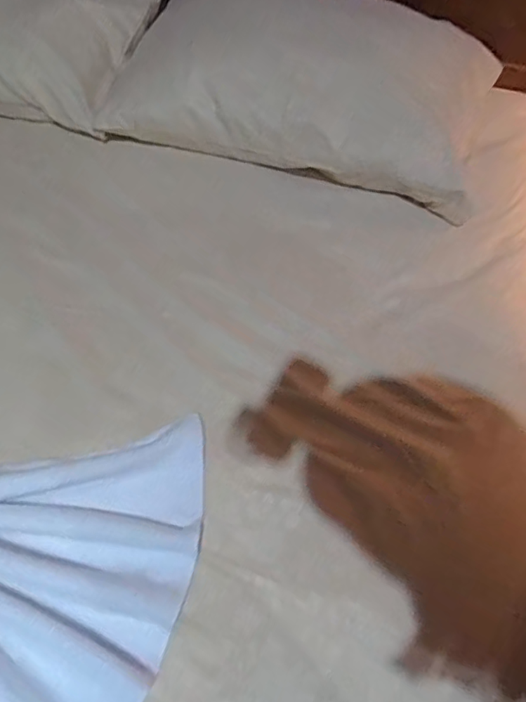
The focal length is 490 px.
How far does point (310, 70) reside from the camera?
28.96 inches

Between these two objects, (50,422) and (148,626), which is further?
(50,422)

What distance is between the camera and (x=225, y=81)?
775 millimetres

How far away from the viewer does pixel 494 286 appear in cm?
73.0

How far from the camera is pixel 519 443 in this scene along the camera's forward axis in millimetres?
626

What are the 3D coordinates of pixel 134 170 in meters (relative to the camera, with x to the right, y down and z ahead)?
(-0.214, -0.301, 0.804)

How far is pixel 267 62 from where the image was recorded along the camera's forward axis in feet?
2.497

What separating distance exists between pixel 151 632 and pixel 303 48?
0.814 metres

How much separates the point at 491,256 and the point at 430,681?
1.915 ft

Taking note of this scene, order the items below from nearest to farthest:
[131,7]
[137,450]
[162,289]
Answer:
1. [137,450]
2. [162,289]
3. [131,7]

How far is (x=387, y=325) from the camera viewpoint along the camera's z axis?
70.8cm

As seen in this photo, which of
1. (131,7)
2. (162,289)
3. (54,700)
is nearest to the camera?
(54,700)

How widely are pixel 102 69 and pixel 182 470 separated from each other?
734 mm

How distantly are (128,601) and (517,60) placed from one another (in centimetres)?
113.1

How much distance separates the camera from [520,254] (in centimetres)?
76.8

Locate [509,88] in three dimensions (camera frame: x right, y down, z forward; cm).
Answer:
(50.4, -53.7, 98.6)

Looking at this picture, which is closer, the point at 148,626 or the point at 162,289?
the point at 148,626

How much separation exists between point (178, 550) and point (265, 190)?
0.539m

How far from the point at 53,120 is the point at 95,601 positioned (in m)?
0.773

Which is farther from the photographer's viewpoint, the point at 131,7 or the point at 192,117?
the point at 131,7

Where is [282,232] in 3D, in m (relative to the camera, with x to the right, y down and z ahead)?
(0.030, -0.184, 0.748)

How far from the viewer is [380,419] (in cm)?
62.6

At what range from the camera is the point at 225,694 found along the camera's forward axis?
1.630 feet
